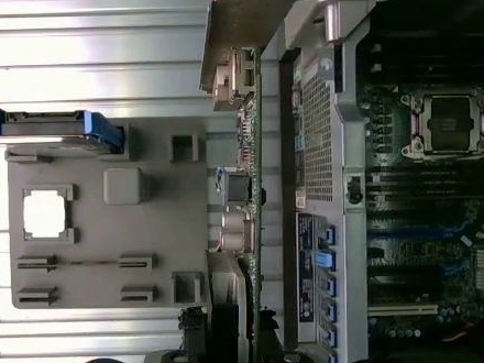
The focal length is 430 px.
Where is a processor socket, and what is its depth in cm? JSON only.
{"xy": [450, 117], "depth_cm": 46.0}
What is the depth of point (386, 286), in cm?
46.8
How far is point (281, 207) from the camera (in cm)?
48.1
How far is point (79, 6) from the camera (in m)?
0.476
